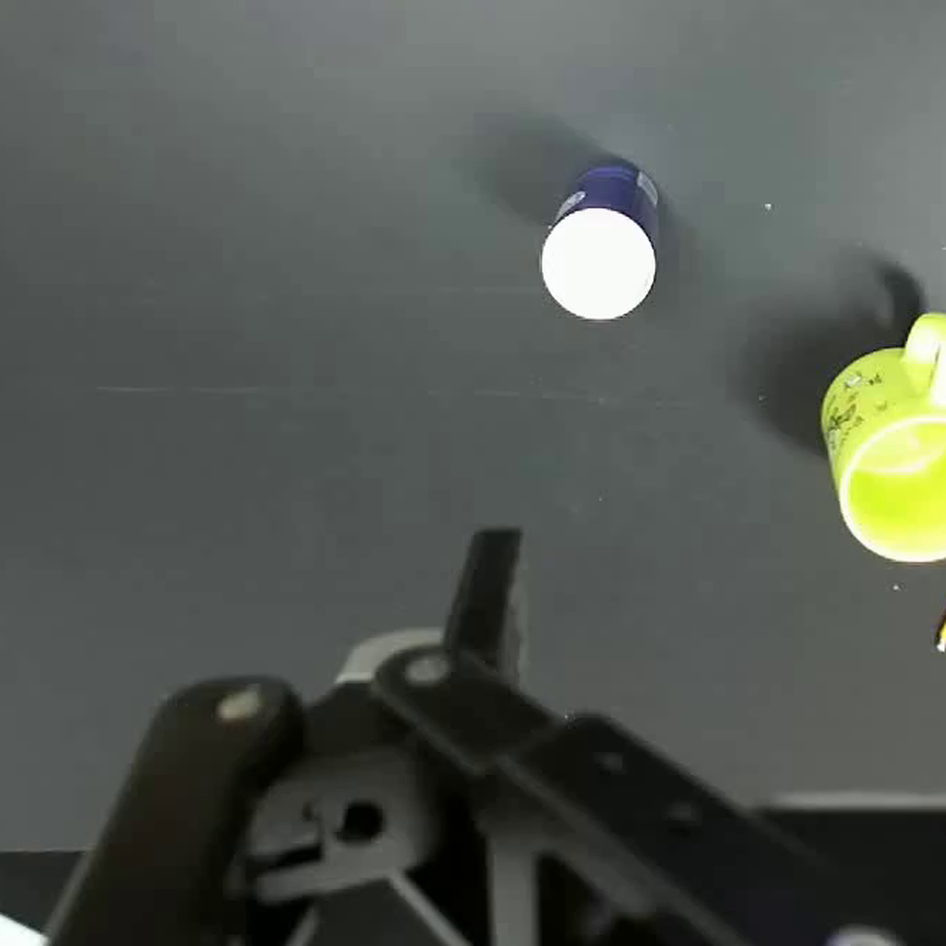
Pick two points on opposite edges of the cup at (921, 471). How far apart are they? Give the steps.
Actual size ≈ 12.1 cm
Edges: (886, 349), (945, 556)
Size in pixels = √((945 − 886)² + (556 − 349)²) = 215 px
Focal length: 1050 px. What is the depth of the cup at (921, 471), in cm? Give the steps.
Depth = focal length × actual size / size in pixels = 1050 × 12.1 / 215 = 59.1 cm
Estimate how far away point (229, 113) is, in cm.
56.6
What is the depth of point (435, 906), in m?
0.111
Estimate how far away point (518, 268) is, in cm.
59.9
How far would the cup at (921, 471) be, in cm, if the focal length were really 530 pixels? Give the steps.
Depth = focal length × actual size / size in pixels = 530 × 12.1 / 215 = 29.8 cm
